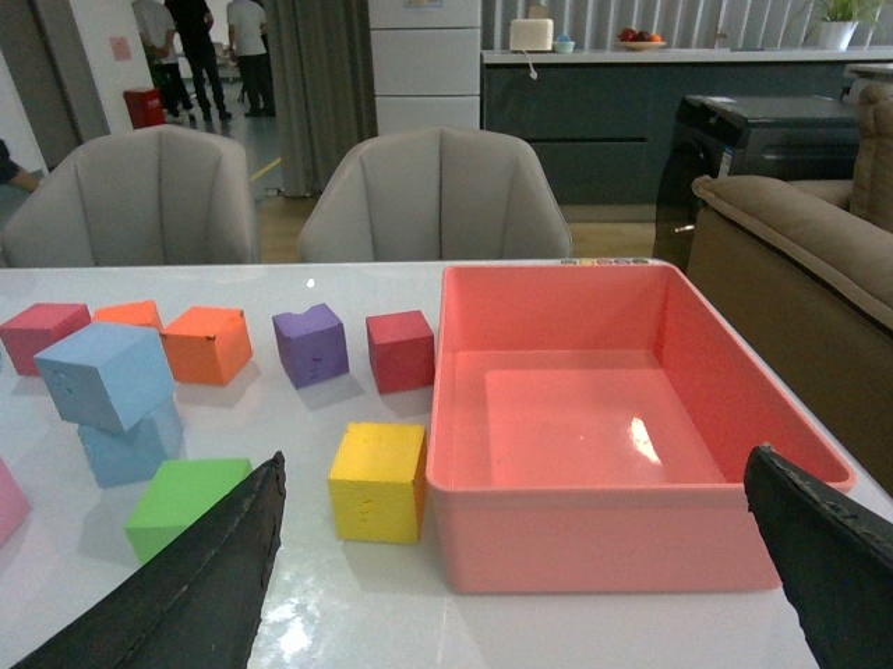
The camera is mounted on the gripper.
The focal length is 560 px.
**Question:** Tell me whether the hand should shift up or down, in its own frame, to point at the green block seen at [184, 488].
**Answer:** down

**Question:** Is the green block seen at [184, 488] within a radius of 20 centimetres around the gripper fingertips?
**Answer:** nope

